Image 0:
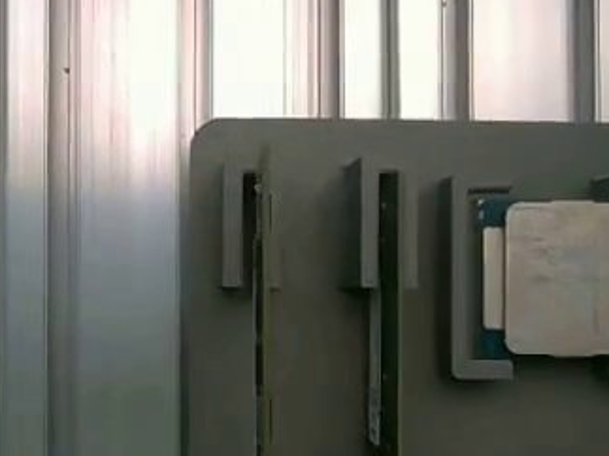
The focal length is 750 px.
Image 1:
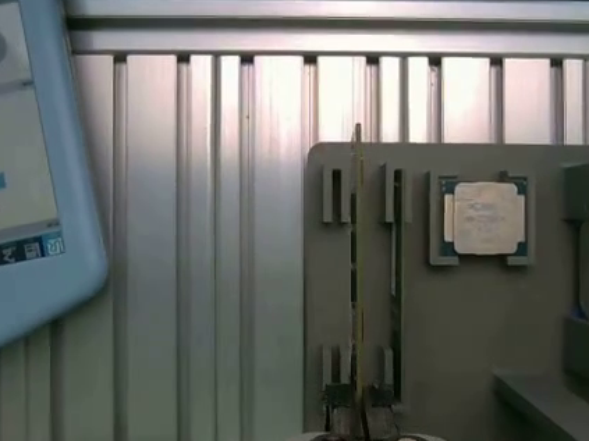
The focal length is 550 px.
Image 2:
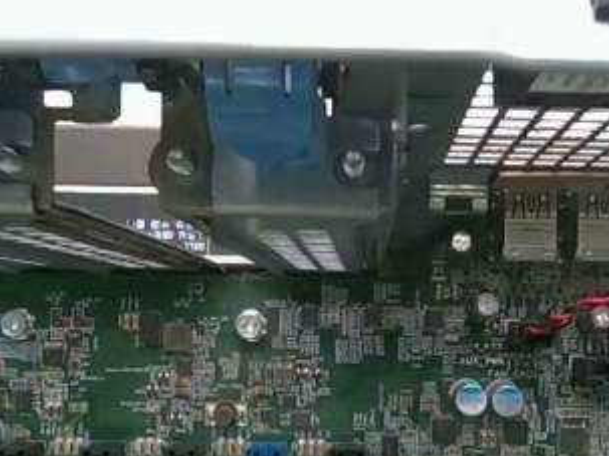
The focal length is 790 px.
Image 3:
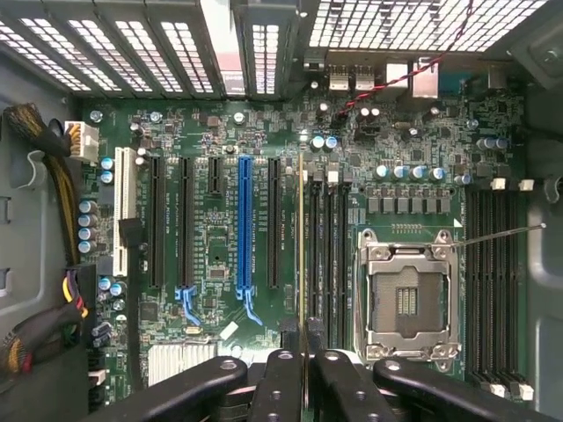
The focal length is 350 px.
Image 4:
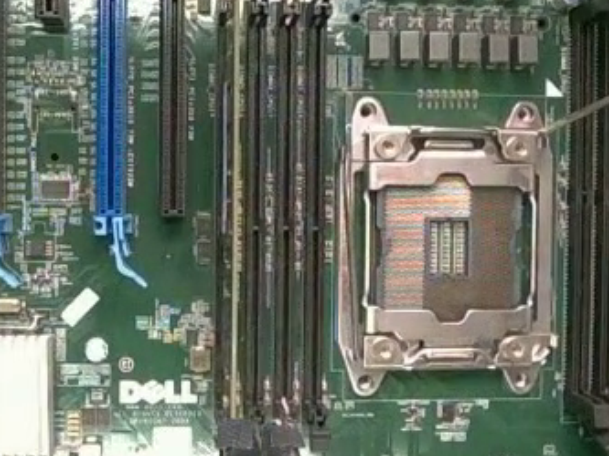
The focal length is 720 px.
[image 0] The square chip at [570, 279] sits twenty-one centimetres from the camera.
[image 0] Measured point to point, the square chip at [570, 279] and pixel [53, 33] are seventeen centimetres apart.
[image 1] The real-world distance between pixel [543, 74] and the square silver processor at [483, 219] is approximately eleven centimetres.
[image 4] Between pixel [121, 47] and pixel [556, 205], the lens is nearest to pixel [121, 47].
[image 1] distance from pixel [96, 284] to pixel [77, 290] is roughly one centimetre
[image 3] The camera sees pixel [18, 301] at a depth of nineteen centimetres.
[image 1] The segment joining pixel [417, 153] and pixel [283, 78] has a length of ten centimetres.
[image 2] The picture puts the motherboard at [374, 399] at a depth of twenty centimetres.
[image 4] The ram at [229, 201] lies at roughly twenty-four centimetres from the camera.
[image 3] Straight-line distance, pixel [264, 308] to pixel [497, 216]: eighteen centimetres.
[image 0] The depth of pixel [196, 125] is twenty-three centimetres.
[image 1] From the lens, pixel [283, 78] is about thirty-five centimetres away.
